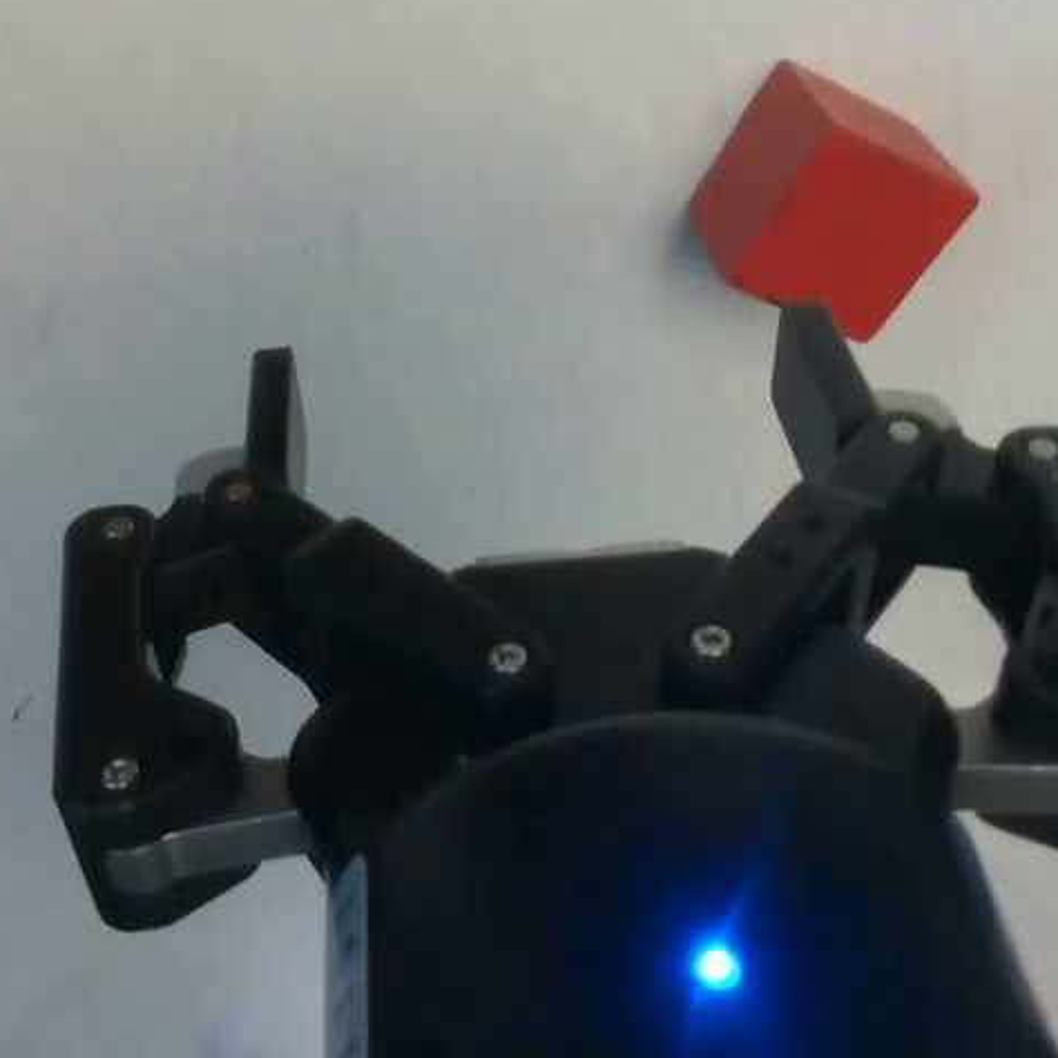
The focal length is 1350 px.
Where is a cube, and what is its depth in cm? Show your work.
Position in the image: (826, 204)
Opposite edges: (726, 144), (925, 268)
Apparent span = √((925 − 726)² + (268 − 144)²) = 234 px
Physical span ≈ 6.5 cm
Depth = focal length × physical span / apparent span = 1350 × 6.5 / 234 = 37.5 cm
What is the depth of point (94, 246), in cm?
40.3
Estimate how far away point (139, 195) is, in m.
0.393
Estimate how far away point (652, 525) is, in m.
0.477
